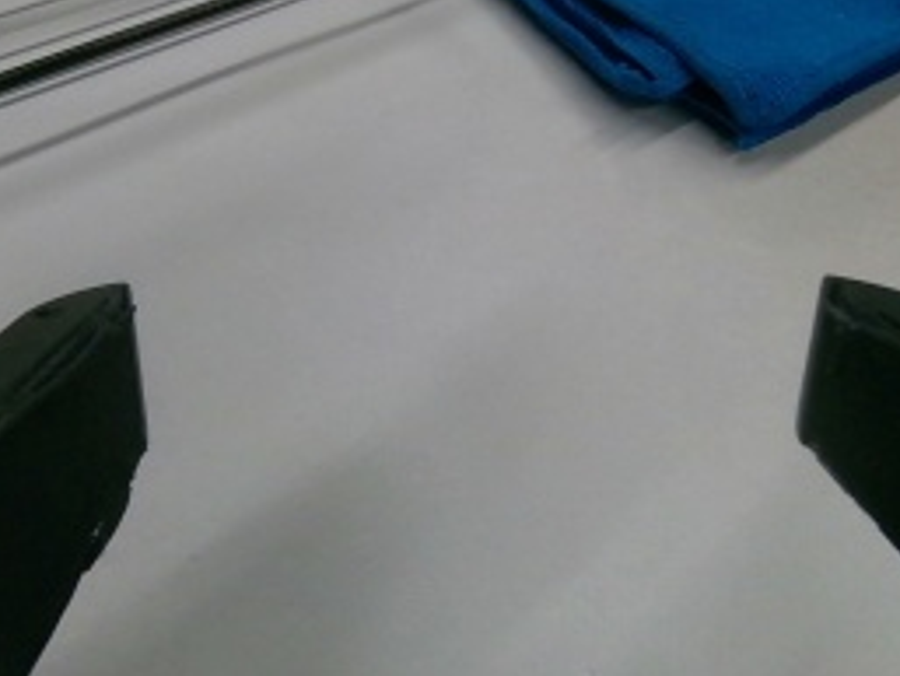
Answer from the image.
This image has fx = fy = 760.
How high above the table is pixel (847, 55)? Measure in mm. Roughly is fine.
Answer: 15
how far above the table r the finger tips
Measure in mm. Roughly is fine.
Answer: 50
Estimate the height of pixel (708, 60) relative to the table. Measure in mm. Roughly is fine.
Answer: 16
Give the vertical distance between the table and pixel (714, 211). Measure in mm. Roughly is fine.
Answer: 0
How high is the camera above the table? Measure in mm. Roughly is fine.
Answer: 143
